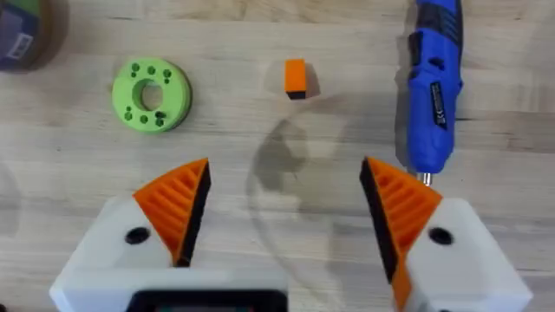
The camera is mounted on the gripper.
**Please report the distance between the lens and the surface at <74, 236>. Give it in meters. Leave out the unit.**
0.414

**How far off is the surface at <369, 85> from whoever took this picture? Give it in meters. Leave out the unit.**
0.370

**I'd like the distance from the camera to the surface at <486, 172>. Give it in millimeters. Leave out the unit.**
367

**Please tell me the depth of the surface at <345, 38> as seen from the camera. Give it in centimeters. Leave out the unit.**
36.8

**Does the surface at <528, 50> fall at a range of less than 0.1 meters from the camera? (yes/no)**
no

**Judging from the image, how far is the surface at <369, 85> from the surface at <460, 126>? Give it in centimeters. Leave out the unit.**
11.3

